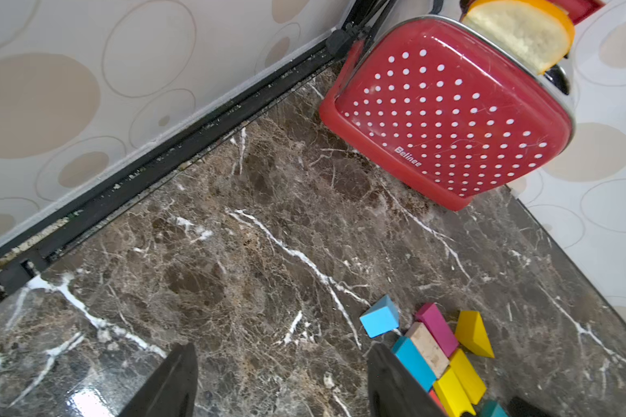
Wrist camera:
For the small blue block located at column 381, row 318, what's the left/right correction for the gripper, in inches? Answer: Right: 5.1 inches.
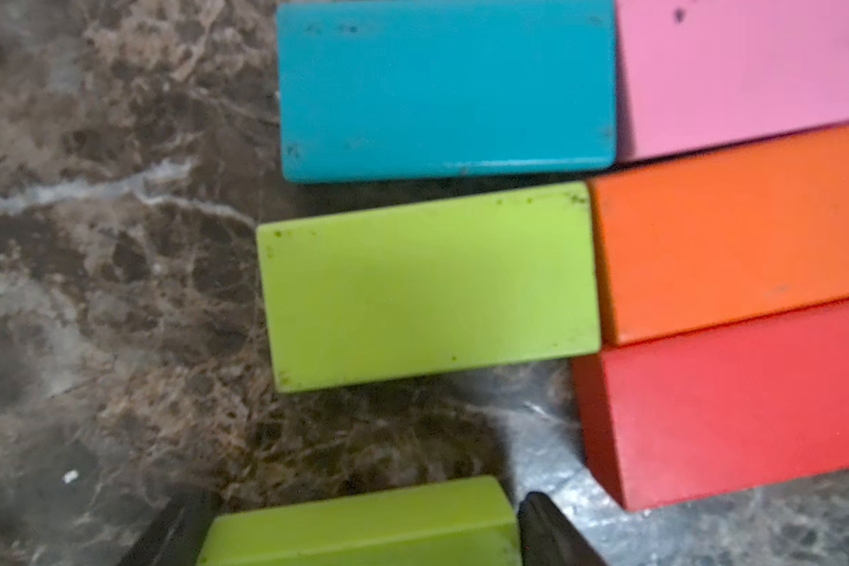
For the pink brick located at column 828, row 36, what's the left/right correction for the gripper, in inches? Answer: Right: 3.3 inches.
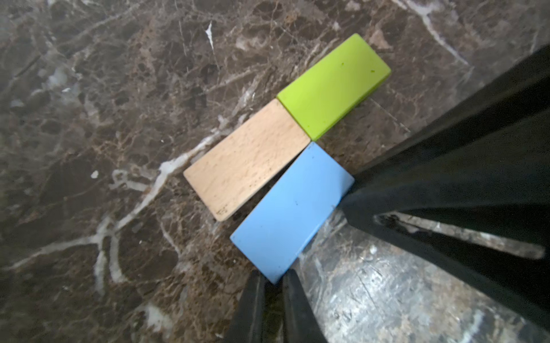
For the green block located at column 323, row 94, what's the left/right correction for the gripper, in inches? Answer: Right: 1.1 inches.
